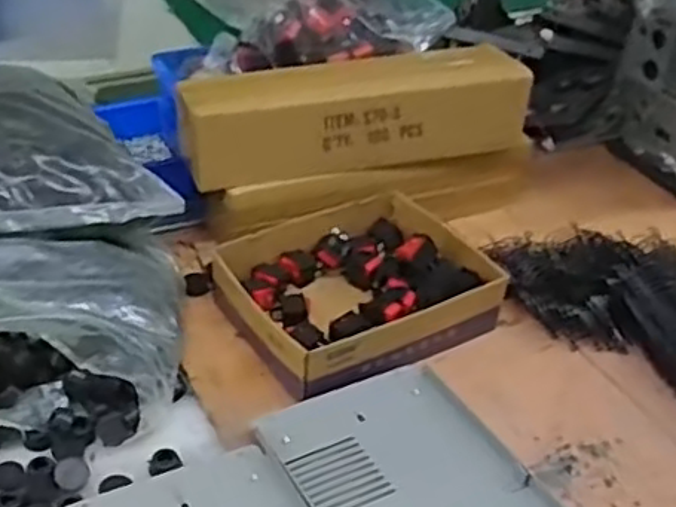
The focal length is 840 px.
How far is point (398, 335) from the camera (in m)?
0.721
